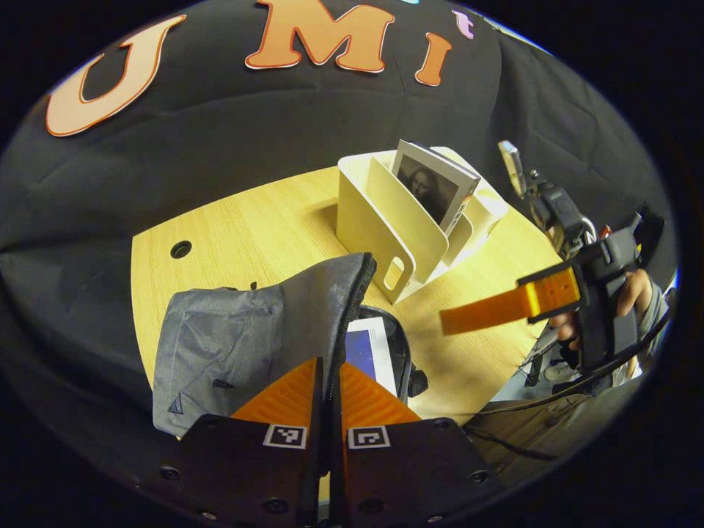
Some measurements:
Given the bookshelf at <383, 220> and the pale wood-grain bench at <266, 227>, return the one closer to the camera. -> The bookshelf.
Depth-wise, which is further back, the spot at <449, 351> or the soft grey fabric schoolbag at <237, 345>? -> The spot at <449, 351>.
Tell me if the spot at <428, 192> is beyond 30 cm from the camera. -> Yes.
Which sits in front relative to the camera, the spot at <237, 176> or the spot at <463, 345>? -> The spot at <463, 345>.
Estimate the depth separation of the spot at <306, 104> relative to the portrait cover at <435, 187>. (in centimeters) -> 6 cm.
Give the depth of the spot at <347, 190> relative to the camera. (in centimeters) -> 39 cm.
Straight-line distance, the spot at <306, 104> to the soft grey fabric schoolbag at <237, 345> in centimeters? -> 60 cm.
